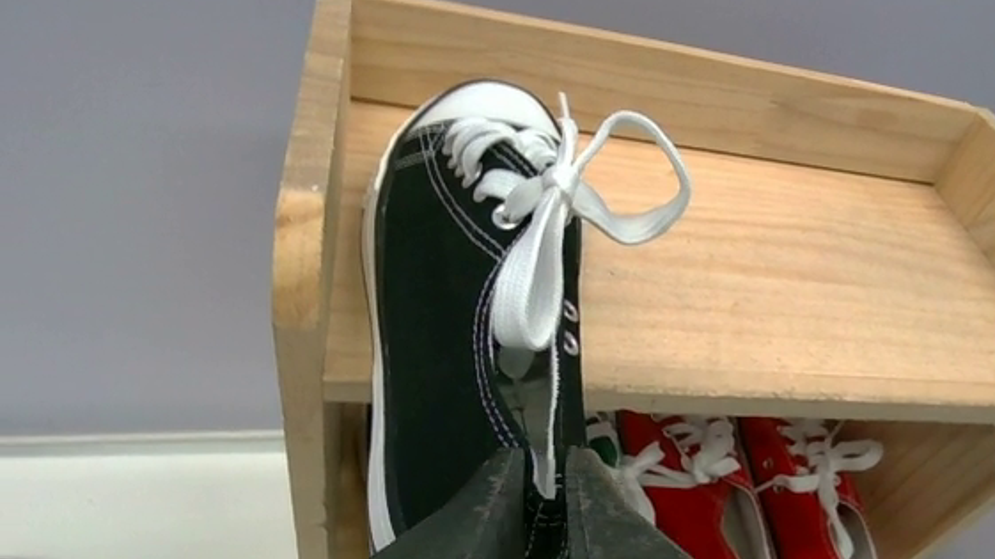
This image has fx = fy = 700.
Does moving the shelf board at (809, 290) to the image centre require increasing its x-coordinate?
No
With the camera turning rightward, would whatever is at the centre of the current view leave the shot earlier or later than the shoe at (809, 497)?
Earlier
